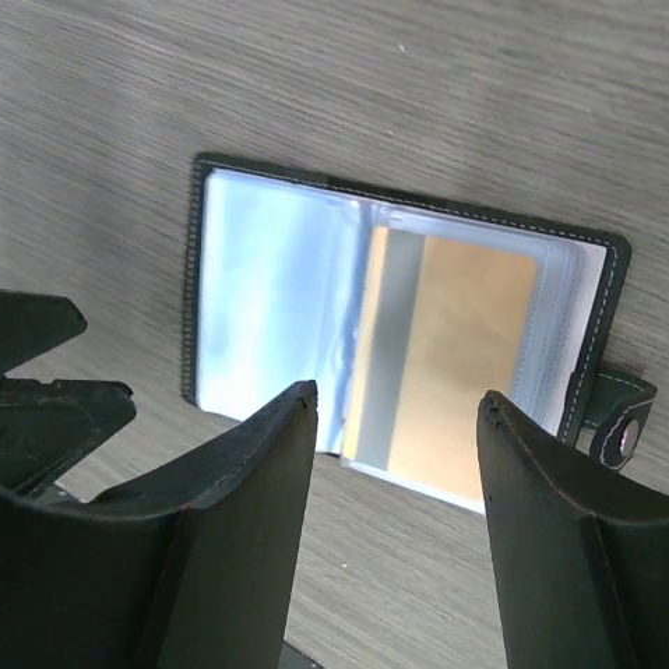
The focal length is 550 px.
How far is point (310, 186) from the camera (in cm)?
19.0
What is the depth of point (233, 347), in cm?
21.5
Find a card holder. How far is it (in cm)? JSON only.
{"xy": [416, 303], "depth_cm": 17.9}
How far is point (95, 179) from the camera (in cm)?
23.0
